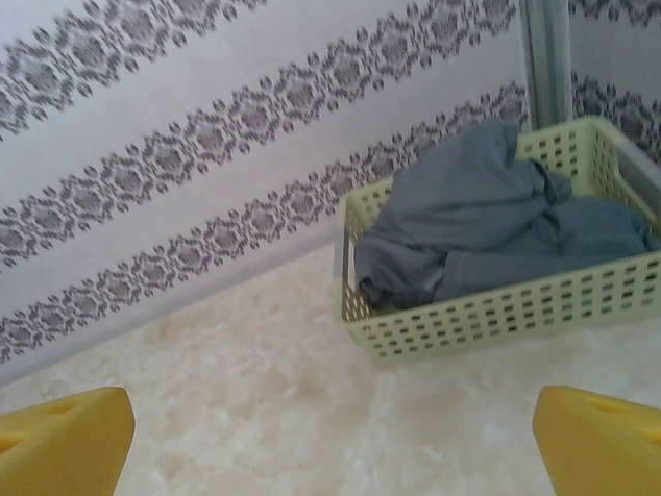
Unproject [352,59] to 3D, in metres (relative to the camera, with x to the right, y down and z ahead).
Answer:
(0.025, -0.214, 0.466)

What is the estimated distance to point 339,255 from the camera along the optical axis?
42.7cm

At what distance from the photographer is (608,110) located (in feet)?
1.426

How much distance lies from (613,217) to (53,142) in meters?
0.575

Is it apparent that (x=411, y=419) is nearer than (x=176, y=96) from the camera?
Yes

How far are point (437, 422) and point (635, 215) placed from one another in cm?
23.8

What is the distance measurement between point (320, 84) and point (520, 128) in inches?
10.89

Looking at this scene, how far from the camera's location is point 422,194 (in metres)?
0.418

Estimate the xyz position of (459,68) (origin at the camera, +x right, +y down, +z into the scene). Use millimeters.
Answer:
(154, -215, 488)

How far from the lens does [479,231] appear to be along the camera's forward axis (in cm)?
39.5

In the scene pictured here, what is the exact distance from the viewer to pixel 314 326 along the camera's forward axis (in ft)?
1.587

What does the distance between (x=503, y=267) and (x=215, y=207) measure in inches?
14.35

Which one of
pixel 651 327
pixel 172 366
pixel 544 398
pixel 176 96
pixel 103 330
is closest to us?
pixel 544 398

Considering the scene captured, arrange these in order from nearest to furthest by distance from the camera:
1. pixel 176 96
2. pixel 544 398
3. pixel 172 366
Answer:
1. pixel 544 398
2. pixel 176 96
3. pixel 172 366

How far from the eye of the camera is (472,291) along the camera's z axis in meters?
0.375

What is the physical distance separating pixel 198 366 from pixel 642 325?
469 mm

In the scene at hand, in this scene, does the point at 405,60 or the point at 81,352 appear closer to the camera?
the point at 405,60

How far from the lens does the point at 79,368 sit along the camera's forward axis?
611 millimetres

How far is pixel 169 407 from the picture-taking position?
1.574ft

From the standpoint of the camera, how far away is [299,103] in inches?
19.14

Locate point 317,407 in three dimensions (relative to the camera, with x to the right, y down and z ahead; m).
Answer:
(-0.013, 0.158, 0.402)

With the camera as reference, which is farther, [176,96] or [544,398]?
[176,96]

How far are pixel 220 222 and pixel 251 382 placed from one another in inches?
8.72
